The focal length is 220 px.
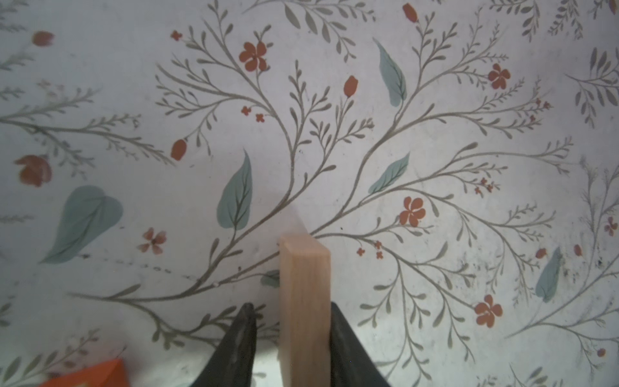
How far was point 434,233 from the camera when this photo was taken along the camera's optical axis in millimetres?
118

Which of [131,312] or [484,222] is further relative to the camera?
[484,222]

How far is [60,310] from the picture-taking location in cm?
8.6

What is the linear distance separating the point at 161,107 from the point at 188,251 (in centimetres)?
5.8

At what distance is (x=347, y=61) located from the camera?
0.351 ft

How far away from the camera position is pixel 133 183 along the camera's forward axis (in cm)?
9.0

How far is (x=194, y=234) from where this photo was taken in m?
0.095

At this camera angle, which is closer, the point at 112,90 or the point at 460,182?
the point at 112,90

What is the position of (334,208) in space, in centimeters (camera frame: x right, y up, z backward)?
(2.1, -0.8, -10.7)

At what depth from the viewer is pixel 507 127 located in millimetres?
126

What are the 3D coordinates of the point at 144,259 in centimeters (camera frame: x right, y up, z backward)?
(-6.2, -2.7, -9.2)

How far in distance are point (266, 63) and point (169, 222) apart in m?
0.079

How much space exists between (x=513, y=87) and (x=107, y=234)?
0.222 m

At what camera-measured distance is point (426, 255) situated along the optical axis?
11.8cm

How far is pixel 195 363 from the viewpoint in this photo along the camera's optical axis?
0.316 ft

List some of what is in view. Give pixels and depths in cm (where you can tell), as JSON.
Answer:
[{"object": "tan wood block", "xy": [305, 302], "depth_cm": 7.5}, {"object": "orange block", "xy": [91, 374]}]

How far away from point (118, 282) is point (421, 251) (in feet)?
0.475
